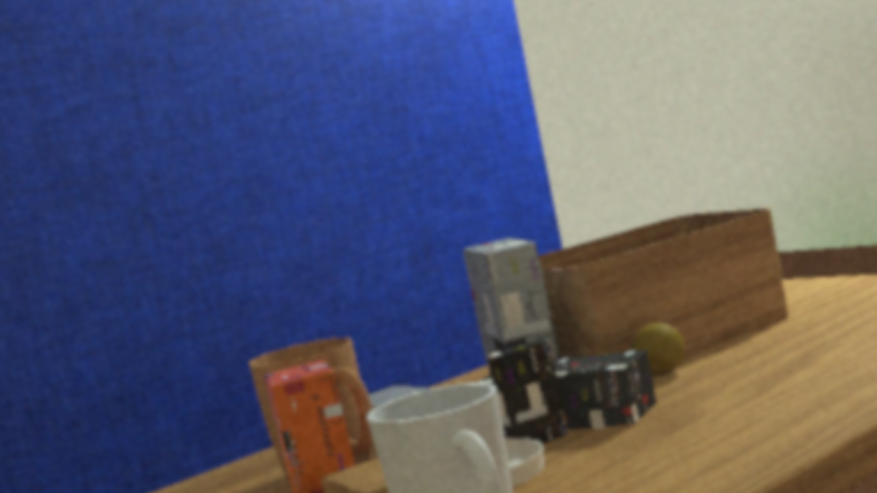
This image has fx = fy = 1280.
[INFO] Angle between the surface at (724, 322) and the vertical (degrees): 0°
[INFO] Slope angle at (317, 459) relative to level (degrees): 90°
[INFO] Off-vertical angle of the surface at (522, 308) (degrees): 0°
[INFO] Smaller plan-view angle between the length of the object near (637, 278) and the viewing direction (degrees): 60°
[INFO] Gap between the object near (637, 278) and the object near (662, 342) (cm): 0.7 cm
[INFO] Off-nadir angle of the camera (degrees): 85°
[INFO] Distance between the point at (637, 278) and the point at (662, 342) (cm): 7.0 cm
